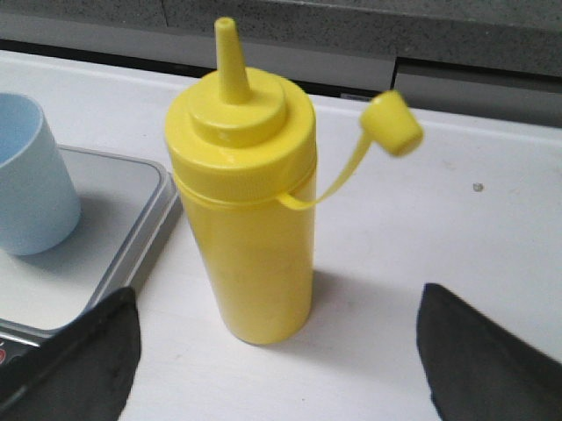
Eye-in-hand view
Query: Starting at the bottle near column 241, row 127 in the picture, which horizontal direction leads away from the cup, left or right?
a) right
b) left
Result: a
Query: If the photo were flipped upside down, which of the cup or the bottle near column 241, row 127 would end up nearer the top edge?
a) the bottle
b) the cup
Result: b
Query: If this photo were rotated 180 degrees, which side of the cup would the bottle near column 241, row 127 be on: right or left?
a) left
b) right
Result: a
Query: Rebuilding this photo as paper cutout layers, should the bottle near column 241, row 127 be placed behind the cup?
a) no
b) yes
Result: a
